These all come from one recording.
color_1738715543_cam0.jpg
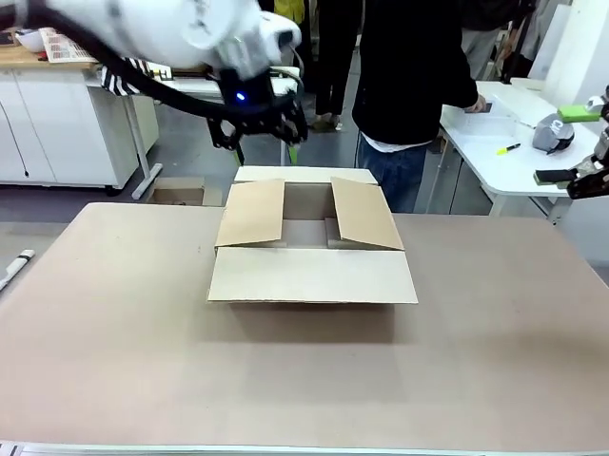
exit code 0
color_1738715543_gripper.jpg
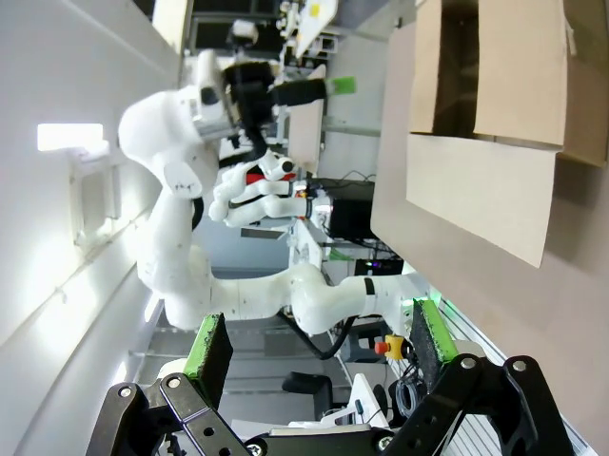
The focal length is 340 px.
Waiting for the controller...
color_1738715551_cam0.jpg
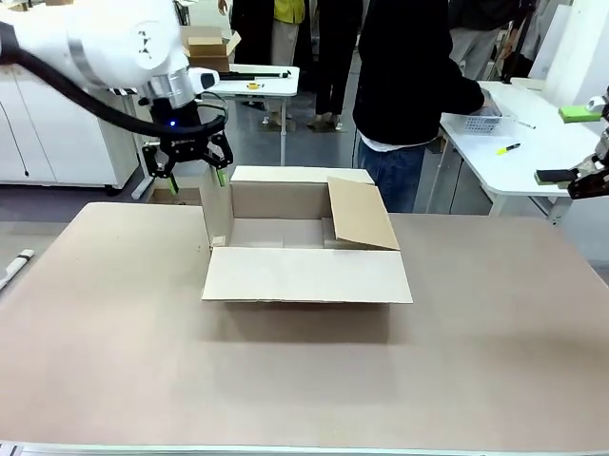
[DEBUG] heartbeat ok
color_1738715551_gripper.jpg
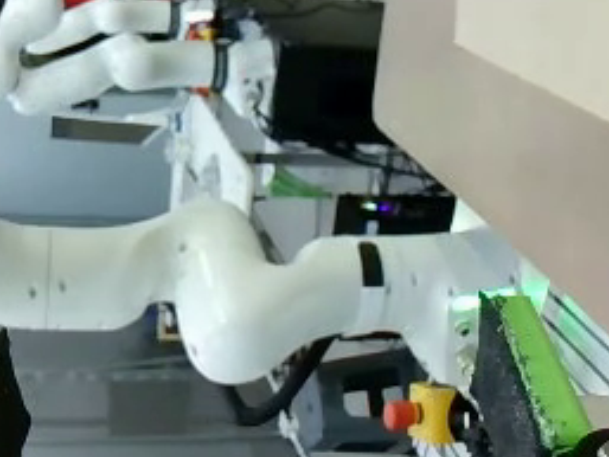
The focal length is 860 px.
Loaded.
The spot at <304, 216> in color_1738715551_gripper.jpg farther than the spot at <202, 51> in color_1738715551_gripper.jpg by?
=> About 161 cm
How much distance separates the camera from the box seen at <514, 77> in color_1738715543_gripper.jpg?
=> About 30 cm
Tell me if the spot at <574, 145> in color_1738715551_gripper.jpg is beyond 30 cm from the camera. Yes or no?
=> Yes
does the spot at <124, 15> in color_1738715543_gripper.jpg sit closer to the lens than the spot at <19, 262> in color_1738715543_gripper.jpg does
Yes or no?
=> No
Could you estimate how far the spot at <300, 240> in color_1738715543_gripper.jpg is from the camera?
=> About 229 cm
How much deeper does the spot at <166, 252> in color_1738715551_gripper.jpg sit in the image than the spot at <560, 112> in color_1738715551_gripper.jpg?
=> About 24 cm
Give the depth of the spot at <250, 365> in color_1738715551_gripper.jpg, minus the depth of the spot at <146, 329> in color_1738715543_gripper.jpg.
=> -303 cm
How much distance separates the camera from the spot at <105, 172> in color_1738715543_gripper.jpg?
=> About 271 cm
